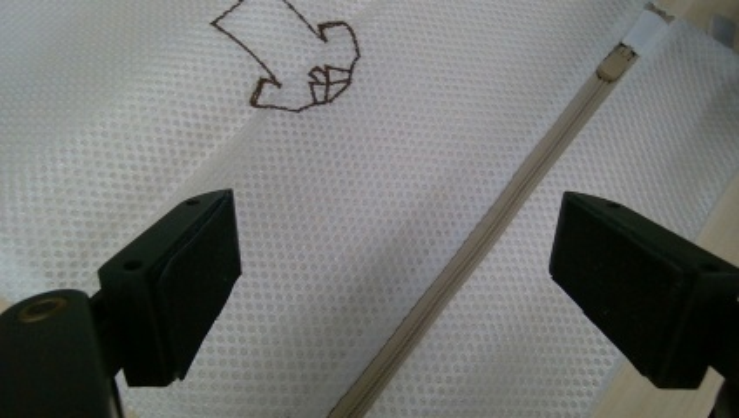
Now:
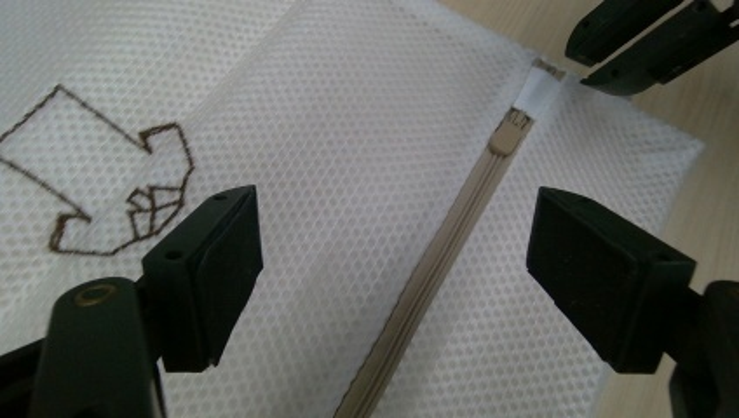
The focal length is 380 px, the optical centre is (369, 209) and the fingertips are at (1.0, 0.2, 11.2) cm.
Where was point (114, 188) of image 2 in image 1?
[299, 64]
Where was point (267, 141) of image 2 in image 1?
[418, 43]
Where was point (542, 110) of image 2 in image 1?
[649, 47]
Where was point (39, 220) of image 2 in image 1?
[247, 79]
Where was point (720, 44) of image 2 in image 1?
out of view
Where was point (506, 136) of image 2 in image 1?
[613, 65]
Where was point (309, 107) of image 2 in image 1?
[452, 21]
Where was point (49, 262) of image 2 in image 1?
[250, 112]
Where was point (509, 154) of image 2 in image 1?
[614, 80]
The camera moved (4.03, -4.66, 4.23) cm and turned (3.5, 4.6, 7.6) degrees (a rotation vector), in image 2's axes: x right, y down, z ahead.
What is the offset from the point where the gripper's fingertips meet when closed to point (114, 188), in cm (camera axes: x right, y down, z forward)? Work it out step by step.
Match in image 1: (299, 64)
Lens distortion: small
With the camera's turn undone = (299, 64) rotated by (-3.5, -4.6, -7.6) degrees = (252, 100)
Disparity in x = 252 − 114 = 138 px
Pixels from centre = 252 − 369 = -117 px
Depth = (focal length × move right − pixels from centre × move ahead) ÷ disparity = (380 × 4.03 − (-117) × 4.23) ÷ 138 = (1531.4 − (-494.91)) ÷ 138 = 2026.31 ÷ 138 = 14.7 cm
Right of the camera = (x − centre x) × depth ÷ focal length = (114 − 369) × 14.7 ÷ 380 = -9.9 cm
Down from the camera = (y − centre y) × depth ÷ focal length = (188 − 209) × 14.7 ÷ 380 = -0.8 cm
Offset = (right, down, depth) − fingertips = (-9.9, -0.8, 14.7) − (1.0, 0.2, 11.2) = (-10.9, -1.0, 3.5) cm
Is that point where the fingertips would close? no
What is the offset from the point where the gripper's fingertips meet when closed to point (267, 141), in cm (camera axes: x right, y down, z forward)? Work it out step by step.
Match in image 1: (418, 43)
Lens distortion: small
With the camera's turn undone = (418, 43) rotated by (-3.5, -4.6, -7.6) degrees = (366, 68)
Disparity in x = 366 − 267 = 99 px
Pixels from centre = 366 − 369 = -3 px
Depth = (focal length × move right − pixels from centre × move ahead) ÷ disparity = (380 × 4.03 − (-3) × 4.23) ÷ 99 = (1531.4 − (-12.69)) ÷ 99 = 1544.09 ÷ 99 = 15.6 cm
Right of the camera = (x − centre x) × depth ÷ focal length = (267 − 369) × 15.6 ÷ 380 = -4.2 cm
Down from the camera = (y − centre y) × depth ÷ focal length = (141 − 209) × 15.6 ÷ 380 = -2.8 cm
Offset = (right, down, depth) − fingertips = (-4.2, -2.8, 15.6) − (1.0, 0.2, 11.2) = (-5.2, -3.0, 4.4) cm
Is that point where the fingertips would close? no
